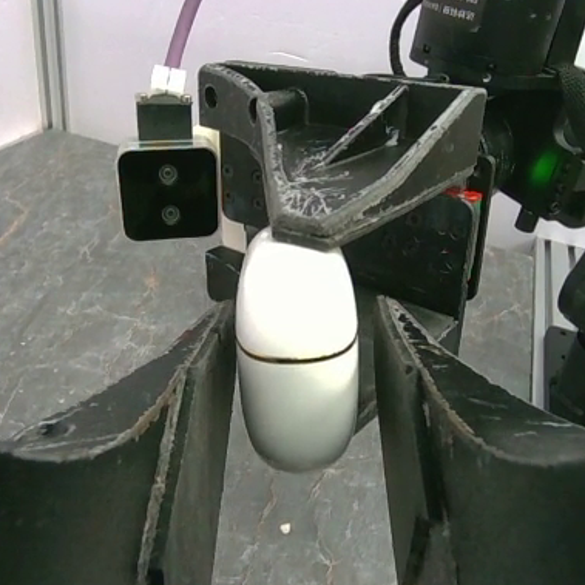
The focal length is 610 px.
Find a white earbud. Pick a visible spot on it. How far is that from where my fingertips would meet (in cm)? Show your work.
Where the fingertips would meet: at (306, 316), depth ≈ 14.9 cm
White earbud: at (295, 300), depth ≈ 11.0 cm
Ahead = object depth − fingertip depth = 11.0 − 14.9 = -3.9 cm
Right of the fingertips ≈ -0.1 cm
Down from the fingertips ≈ -0.8 cm
Total distance = √(ahead² + right² + down²) = √((-3.9)² + (-0.1)² + (-0.8)²) = 4.0 cm
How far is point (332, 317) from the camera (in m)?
0.110
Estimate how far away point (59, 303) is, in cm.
54.7
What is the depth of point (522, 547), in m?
0.055
